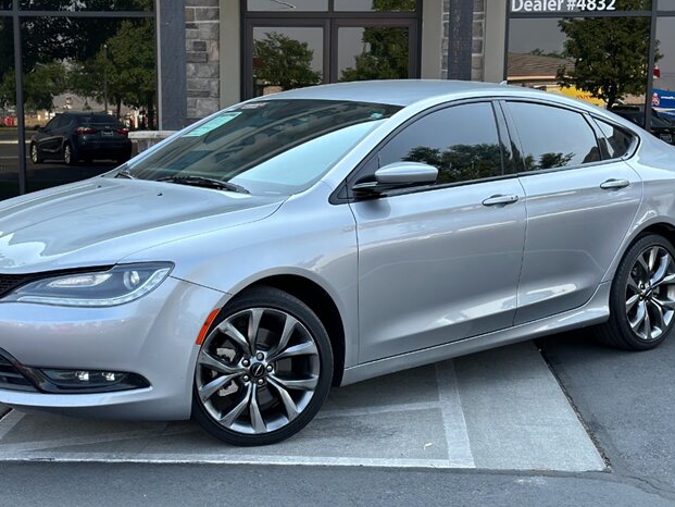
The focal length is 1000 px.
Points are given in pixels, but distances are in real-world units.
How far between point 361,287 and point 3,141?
9256mm

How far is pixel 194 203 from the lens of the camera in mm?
4772

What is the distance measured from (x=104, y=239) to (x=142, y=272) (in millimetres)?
258

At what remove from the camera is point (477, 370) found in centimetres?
605

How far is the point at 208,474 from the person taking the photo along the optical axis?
4.35m

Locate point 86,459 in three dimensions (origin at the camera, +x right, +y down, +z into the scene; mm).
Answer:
(-1142, 936, 4503)

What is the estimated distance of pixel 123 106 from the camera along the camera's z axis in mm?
12788

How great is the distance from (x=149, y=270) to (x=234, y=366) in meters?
0.61

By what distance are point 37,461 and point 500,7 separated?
9131 millimetres

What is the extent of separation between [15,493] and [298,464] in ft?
4.02

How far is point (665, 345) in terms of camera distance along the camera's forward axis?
22.0 feet

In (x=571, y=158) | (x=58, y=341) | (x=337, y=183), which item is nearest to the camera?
(x=58, y=341)

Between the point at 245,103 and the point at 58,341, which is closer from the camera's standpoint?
the point at 58,341

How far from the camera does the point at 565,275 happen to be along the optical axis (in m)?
5.84

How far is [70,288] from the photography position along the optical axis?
13.8 ft

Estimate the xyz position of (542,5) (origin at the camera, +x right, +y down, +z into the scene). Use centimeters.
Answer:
(248, -299, 1216)

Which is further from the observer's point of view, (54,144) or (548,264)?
(54,144)

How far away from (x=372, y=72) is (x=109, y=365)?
898cm

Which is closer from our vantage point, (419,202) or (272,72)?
(419,202)

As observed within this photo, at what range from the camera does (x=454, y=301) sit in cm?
525

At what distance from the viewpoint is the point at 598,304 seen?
609 cm

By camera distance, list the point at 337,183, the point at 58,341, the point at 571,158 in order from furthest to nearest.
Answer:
the point at 571,158 > the point at 337,183 > the point at 58,341

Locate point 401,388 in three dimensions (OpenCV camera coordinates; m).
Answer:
(0.37, 0.77, 5.68)
